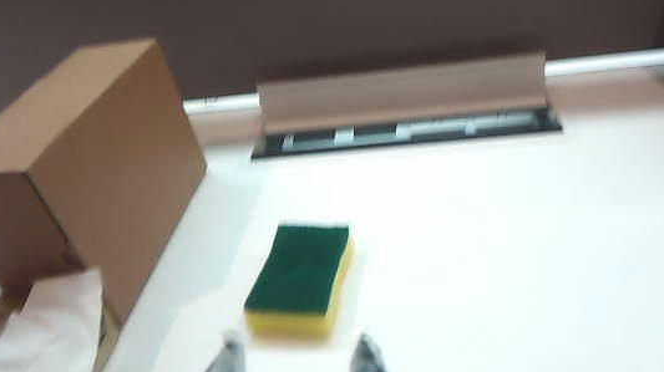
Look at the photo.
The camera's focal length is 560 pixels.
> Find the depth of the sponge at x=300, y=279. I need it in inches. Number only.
18.6
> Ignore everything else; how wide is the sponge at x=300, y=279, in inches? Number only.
2.8
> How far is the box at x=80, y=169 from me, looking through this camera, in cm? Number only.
45.6
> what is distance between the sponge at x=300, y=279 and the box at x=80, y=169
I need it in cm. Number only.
19.9
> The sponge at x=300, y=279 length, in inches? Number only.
4.1
